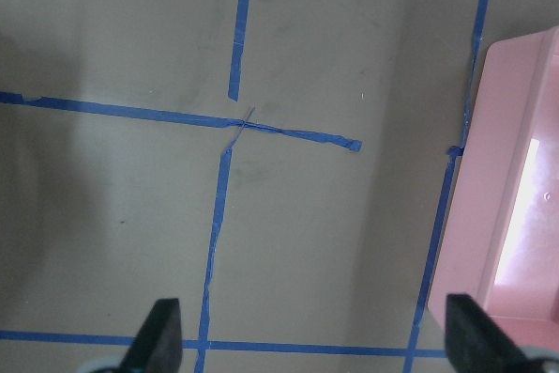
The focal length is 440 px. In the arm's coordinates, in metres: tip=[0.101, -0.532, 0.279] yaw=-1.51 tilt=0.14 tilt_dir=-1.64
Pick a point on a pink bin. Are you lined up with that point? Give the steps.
Pink bin: pixel (522, 293)
Going straight down, the gripper lands at: (253, 174)
Offset right in the image ≈ 0.306 m
Offset up in the image ≈ -0.156 m
Image right, in the arm's axes = (cos(yaw), sin(yaw)) = (cos(-1.51), sin(-1.51)) = (0.061, -0.998)
Image up, in the arm's axes = (-sin(yaw), cos(yaw)) = (0.998, 0.061)
Move = offset right × image right + offset up × image up = 0.306 × (0.061, -0.998) + (-0.156) × (0.998, 0.061) = (-0.137, -0.315) m
New position = tip + move = (0.101, -0.532) + (-0.137, -0.315) = (-0.036, -0.847) m
Distance to move = √((-0.137)² + (-0.315)²) = 0.344 m
Lined up (within 0.02 m)? 0.344 ≥ 0.02, so no
